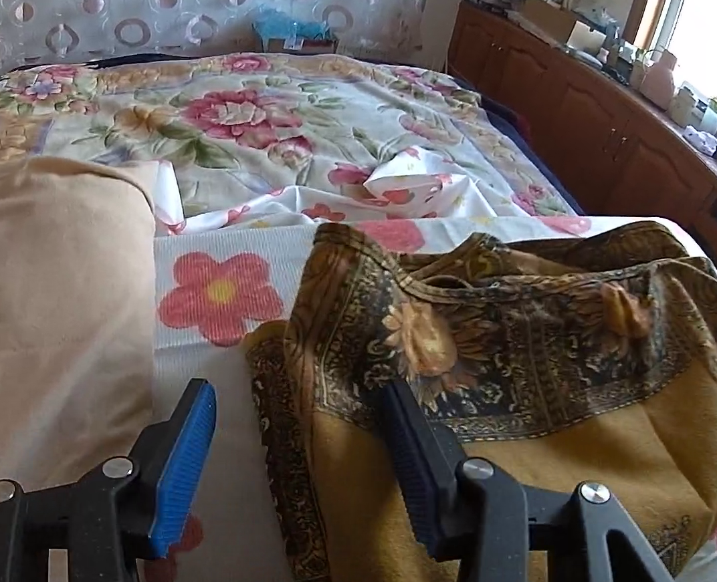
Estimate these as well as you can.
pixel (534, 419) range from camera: 15 centimeters
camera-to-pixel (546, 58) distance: 136 centimeters
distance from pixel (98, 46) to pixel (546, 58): 185 centimeters
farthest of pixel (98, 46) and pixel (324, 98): pixel (98, 46)
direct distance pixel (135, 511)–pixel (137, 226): 13 centimeters
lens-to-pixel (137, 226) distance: 15 centimeters
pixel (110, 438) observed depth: 11 centimeters
